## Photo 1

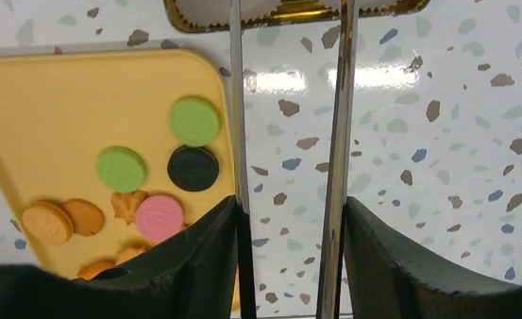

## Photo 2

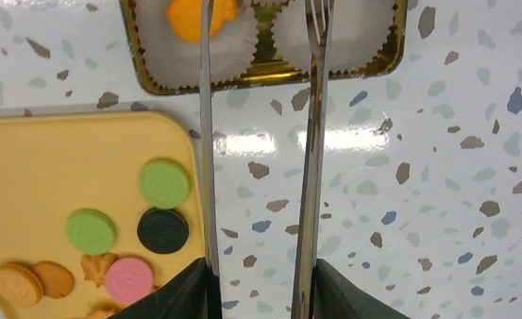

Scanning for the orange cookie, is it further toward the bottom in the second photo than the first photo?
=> Yes.
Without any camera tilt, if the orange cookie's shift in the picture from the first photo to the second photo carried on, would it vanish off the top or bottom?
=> Bottom.
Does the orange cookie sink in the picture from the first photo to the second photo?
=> Yes.
